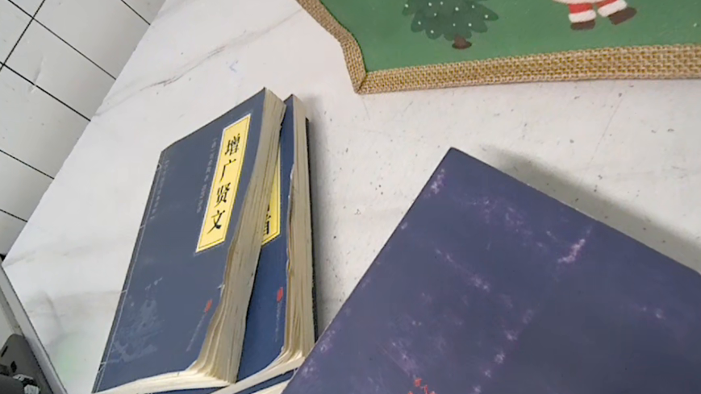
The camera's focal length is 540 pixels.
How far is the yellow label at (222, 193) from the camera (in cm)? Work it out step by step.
True span ≈ 8.8 cm
Edge pixels: (211, 247), (238, 120)
Apparent span = √((238 − 211)² + (247 − 120)²) = 130 px
Distance = focal length × true span / apparent span = 540 × 8.8 / 130 = 36.6 cm
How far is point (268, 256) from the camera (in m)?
0.325
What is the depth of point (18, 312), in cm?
54.9
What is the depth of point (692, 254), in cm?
21.2
